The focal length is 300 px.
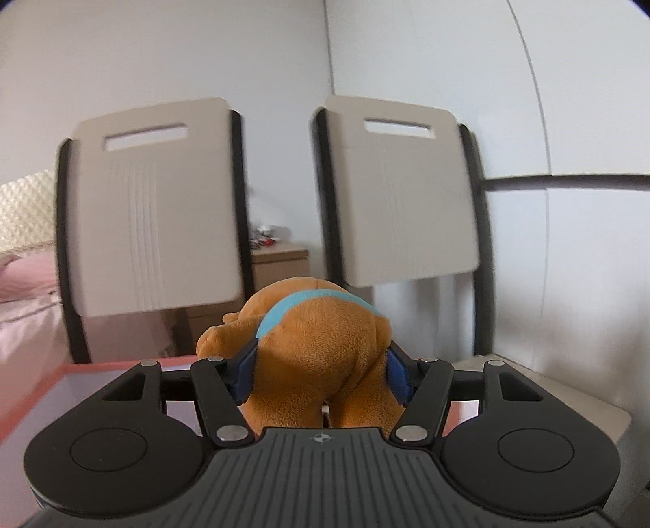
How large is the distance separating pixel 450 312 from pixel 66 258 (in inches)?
32.91

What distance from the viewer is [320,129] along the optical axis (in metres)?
0.455

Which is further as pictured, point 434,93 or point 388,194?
point 434,93

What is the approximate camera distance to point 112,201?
38.3 cm

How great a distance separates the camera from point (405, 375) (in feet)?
0.329

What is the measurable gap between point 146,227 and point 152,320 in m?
0.505

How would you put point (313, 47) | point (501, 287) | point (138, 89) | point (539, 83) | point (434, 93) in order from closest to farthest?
point (539, 83) < point (501, 287) < point (434, 93) < point (138, 89) < point (313, 47)

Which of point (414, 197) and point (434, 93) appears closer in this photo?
point (414, 197)

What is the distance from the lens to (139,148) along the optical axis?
1.284ft

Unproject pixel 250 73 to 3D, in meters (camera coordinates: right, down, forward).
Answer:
(-0.339, -0.936, 1.186)

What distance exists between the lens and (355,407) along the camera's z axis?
121 mm

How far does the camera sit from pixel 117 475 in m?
0.040

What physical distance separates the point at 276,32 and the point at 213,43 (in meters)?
0.324

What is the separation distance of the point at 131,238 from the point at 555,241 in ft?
2.244

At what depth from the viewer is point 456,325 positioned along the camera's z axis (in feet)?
2.317

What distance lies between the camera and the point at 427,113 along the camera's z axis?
1.695 feet

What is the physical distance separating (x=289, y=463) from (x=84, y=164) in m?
0.537

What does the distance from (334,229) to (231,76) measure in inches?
46.76

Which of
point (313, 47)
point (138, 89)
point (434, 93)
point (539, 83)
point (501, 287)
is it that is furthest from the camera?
point (313, 47)

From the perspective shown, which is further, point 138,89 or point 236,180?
point 138,89

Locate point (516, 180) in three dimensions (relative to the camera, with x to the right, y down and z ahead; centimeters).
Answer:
(36.4, -17.2, 46.4)

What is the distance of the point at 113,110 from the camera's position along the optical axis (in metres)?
1.022

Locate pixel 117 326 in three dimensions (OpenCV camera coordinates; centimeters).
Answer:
(-45.7, 12.2, 56.0)
